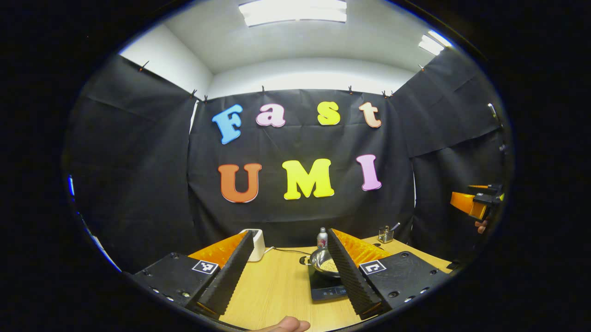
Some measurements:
the spot at x=232, y=65 depth value: 188.0 centimetres
the spot at x=410, y=163 camera range: 97.9 centimetres
the spot at x=180, y=197 ↔ the spot at x=341, y=204 distance: 113.8 centimetres
the spot at x=341, y=204 depth: 95.4 centimetres
the spot at x=180, y=197 z-depth: 79.1 centimetres
depth of the spot at x=232, y=155: 102.3 centimetres
